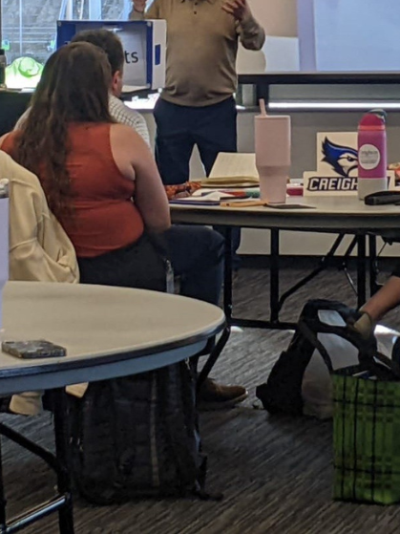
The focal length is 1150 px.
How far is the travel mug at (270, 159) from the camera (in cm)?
318.6
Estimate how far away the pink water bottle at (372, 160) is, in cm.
327.0
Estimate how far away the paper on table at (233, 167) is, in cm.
382.8
